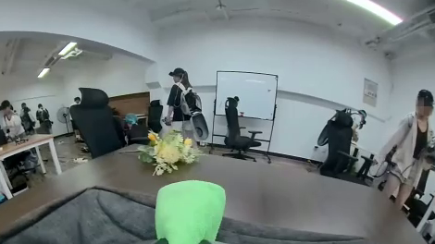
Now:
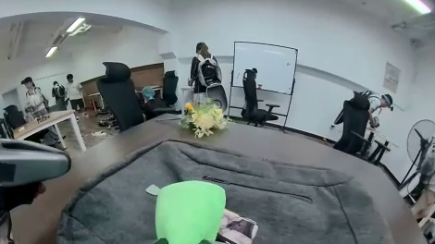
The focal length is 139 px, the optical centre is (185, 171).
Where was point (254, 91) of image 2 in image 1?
[236, 119]
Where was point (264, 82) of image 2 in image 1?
[245, 110]
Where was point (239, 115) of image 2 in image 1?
[222, 142]
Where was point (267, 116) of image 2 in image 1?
[250, 143]
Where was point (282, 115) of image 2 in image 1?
[265, 140]
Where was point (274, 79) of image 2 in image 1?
[256, 106]
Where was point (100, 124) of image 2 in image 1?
[83, 150]
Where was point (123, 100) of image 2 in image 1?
[99, 127]
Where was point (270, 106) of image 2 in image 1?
[253, 133]
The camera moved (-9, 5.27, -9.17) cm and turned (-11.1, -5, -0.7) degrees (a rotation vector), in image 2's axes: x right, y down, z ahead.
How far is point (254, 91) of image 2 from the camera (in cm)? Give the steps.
Same point in image 1: (236, 119)
Lens distortion: too large to triangulate
Depth ≈ 185.5 cm
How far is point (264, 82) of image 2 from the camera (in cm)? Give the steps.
Same point in image 1: (245, 110)
Lens distortion: too large to triangulate
Depth ≈ 222.8 cm
